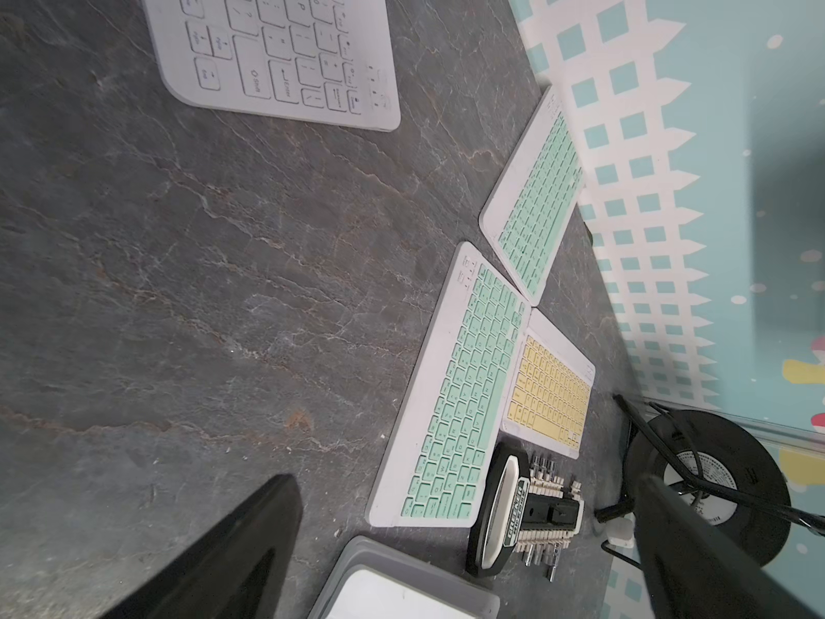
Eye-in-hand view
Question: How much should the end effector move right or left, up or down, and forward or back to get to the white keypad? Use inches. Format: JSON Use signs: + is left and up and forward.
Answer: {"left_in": 4.3, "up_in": 4.6, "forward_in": 7.5}

